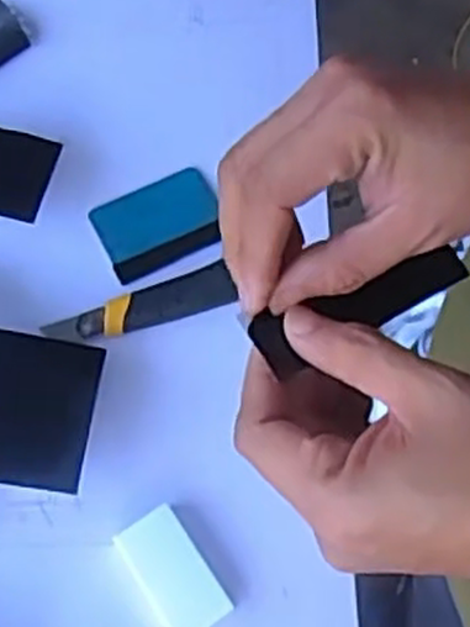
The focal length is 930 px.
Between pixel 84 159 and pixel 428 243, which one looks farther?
pixel 84 159

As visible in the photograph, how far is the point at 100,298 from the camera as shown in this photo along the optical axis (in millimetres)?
708

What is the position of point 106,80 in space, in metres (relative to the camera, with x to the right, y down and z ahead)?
(-0.111, -0.200, 0.787)

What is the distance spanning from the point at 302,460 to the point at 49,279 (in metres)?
0.421

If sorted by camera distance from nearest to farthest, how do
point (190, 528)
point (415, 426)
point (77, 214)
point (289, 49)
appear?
point (415, 426)
point (190, 528)
point (77, 214)
point (289, 49)

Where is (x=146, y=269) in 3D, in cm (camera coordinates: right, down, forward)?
(-6.9, -3.4, 72.2)

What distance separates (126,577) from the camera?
64.1cm

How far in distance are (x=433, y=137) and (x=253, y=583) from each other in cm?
40.0

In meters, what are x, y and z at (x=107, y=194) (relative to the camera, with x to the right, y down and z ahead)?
(-0.103, -0.096, 0.747)

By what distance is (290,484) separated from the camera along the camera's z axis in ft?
1.060

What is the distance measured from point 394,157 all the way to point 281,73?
50.9 centimetres

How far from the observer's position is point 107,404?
2.243 feet

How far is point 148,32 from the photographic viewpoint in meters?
0.810

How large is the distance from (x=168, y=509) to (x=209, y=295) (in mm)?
162

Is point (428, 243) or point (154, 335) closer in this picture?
point (428, 243)

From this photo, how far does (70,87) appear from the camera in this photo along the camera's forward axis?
0.778 m

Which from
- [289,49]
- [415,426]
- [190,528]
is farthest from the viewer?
[289,49]

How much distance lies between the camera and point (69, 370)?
2.159 feet

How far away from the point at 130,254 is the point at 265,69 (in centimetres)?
21.9

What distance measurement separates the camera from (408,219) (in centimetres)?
33.7

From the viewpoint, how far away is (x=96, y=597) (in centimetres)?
63.8

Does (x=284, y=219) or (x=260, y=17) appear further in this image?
(x=260, y=17)

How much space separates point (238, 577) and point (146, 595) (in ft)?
0.201
